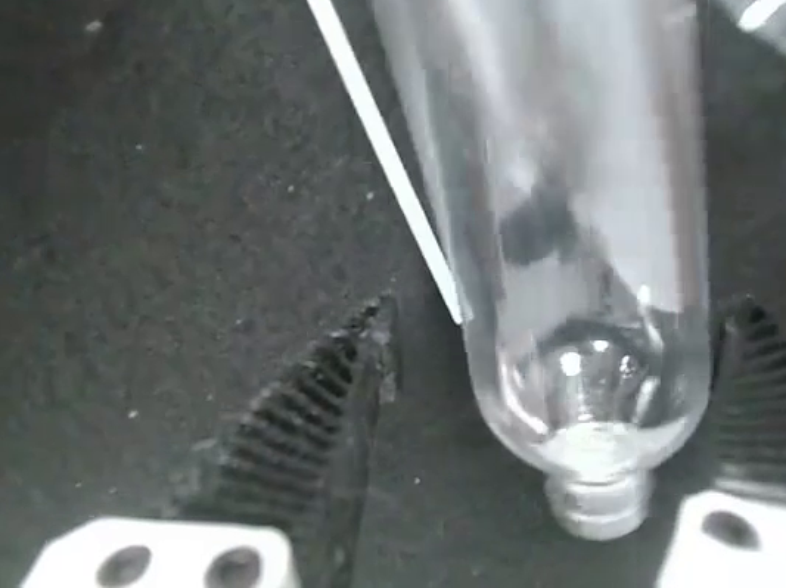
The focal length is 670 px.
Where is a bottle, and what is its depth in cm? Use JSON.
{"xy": [536, 9], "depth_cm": 13.1}
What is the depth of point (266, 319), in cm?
13.7
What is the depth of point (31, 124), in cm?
12.2
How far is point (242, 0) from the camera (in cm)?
11.8
